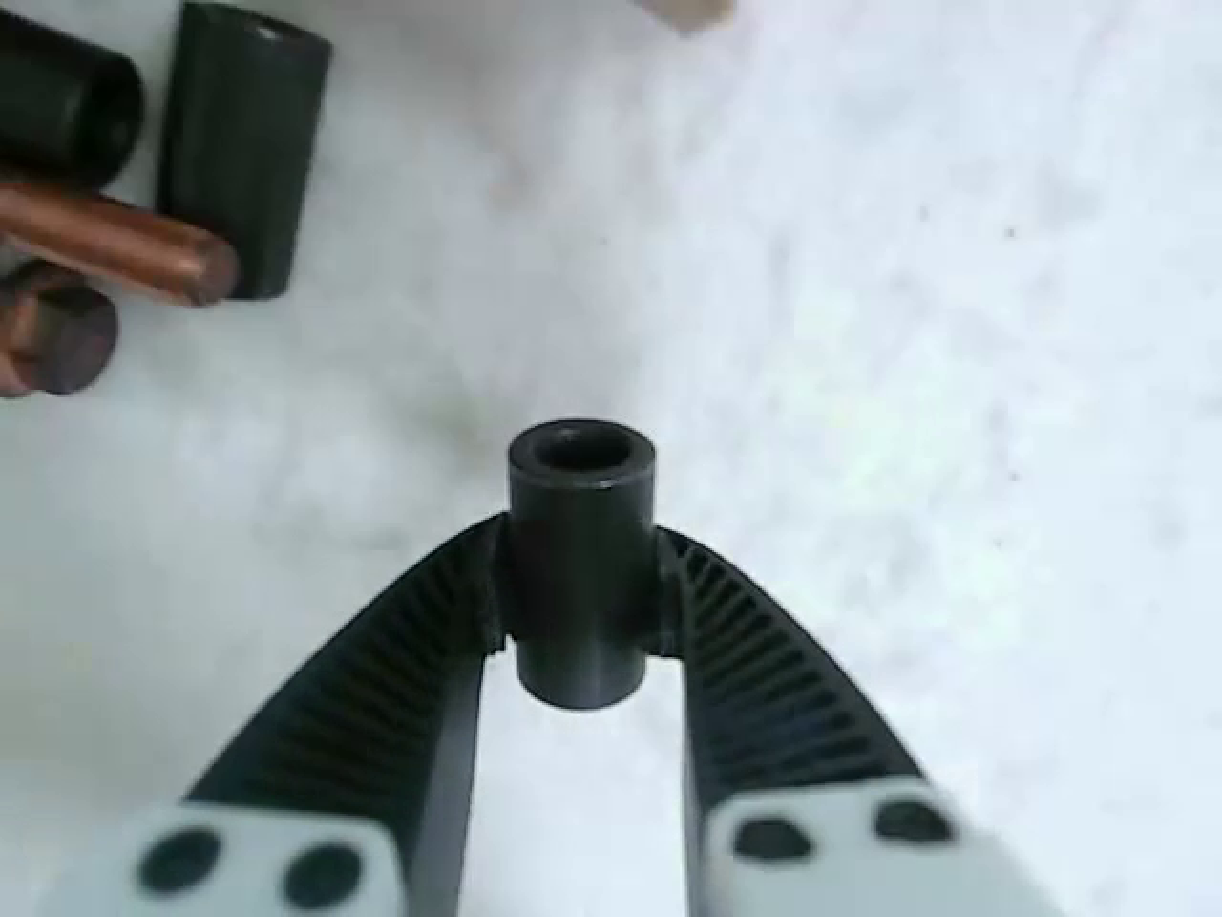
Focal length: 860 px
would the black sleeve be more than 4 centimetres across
No.
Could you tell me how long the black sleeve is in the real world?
Approximately 4.1 centimetres.
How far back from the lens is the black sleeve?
Approximately 11.3 centimetres.
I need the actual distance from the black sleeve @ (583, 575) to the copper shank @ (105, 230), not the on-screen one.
Approximately 7.4 centimetres.
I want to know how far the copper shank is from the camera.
Approximately 10.8 centimetres.
